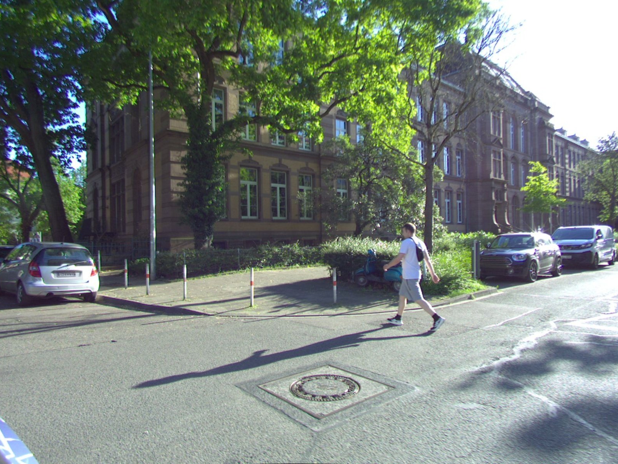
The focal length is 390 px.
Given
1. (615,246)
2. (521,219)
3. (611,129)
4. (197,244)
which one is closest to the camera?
(197,244)

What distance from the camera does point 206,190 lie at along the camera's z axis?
16.1 meters

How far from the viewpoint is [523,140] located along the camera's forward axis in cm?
4933

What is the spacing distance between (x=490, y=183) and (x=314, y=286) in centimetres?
3390

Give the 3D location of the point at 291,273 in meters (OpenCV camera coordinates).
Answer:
(-0.64, 1.43, 13.81)

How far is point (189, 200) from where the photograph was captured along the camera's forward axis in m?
16.2

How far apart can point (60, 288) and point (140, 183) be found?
44.2 feet

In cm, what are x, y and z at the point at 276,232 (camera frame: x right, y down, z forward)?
(-202, 7, 2370)

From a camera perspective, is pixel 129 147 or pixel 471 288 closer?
pixel 471 288

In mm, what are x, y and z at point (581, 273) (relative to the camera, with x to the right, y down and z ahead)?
(9352, 1373, 13514)

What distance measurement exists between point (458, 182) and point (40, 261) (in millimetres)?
36611

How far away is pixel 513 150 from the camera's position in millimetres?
46382

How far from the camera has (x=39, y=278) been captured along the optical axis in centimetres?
924

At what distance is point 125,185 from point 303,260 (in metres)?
14.1

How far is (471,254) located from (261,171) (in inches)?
592

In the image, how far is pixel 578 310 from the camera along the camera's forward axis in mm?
7322

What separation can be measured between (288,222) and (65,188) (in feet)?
157

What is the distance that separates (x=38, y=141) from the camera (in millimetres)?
20878

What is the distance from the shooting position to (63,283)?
9.62 m

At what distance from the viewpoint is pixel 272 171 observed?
25194 mm

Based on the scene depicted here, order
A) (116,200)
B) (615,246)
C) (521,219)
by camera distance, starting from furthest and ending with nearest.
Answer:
1. (521,219)
2. (116,200)
3. (615,246)

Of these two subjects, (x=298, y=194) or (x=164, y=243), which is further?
(x=298, y=194)
